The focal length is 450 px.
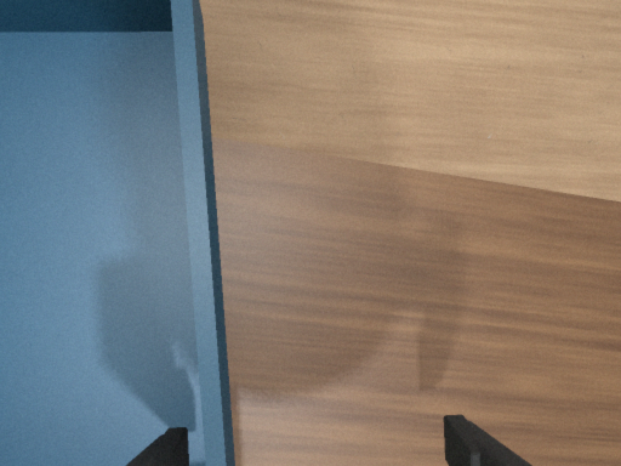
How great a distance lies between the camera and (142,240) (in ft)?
0.49

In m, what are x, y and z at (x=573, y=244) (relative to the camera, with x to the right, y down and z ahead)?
(0.103, 0.004, 0.176)

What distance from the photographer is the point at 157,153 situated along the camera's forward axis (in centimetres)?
14.8

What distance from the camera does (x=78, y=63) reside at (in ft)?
0.47

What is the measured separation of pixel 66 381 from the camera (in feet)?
0.48

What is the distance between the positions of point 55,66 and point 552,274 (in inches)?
7.51

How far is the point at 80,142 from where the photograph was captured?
14.5 cm

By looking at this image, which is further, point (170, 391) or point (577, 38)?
point (577, 38)

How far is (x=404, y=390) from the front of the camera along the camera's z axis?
6.62 inches

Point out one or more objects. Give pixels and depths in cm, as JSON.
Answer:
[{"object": "tray", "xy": [108, 236], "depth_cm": 14.7}]

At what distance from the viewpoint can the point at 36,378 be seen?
0.15 m

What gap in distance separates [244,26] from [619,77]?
0.15 m

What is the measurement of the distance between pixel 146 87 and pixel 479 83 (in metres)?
0.12

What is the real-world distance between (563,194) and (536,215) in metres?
0.01

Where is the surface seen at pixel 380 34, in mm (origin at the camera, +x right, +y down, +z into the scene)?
(25, -71, 161)

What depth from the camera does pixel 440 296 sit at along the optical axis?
16.9 centimetres
